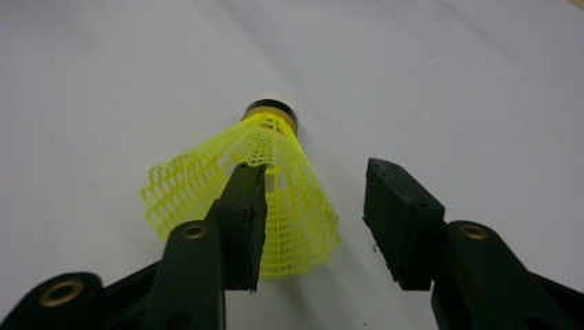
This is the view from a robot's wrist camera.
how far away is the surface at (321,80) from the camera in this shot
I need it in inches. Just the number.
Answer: 7.3
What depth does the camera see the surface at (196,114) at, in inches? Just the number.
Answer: 6.2
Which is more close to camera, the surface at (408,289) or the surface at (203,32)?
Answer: surface at (408,289)
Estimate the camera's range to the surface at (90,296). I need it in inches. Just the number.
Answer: 2.1
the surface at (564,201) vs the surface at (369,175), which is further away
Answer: surface at (564,201)
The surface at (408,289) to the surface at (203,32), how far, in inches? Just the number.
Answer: 7.3
